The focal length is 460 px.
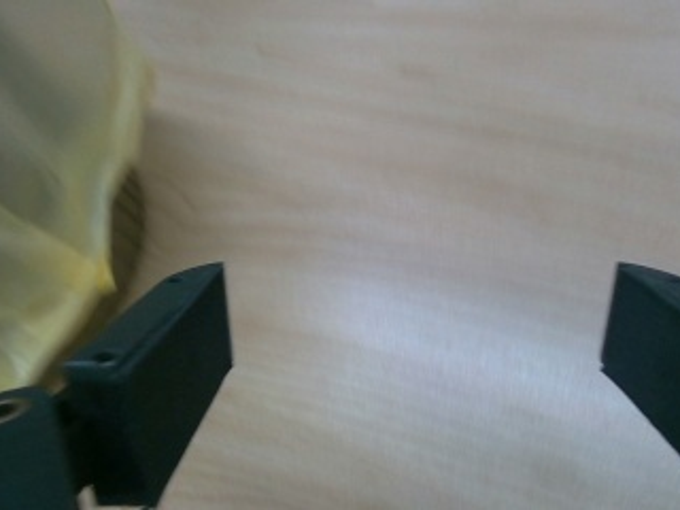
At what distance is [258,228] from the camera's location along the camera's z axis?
0.740 ft

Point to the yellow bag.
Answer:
[13,192]

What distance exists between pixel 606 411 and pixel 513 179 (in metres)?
0.102

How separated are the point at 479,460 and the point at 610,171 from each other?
0.436 feet

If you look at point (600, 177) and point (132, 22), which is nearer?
point (600, 177)

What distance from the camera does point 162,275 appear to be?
0.228 meters

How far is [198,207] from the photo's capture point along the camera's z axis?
240mm

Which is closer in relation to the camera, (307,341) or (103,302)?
(307,341)

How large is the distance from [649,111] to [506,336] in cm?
12.7

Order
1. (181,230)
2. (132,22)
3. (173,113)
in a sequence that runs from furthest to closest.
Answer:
(132,22) > (173,113) > (181,230)

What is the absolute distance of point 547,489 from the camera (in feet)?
0.490

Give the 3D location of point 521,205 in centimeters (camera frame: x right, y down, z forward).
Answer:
(7.9, -2.2, 19.6)

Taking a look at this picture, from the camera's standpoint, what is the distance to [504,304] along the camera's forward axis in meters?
0.179

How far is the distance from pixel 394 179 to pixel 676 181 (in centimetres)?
12.1

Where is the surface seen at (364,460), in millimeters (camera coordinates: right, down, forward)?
(9, 75, 169)

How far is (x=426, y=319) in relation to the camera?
185 mm

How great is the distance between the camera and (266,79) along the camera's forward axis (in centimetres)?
26.9

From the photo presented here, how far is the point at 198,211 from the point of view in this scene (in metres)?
0.239
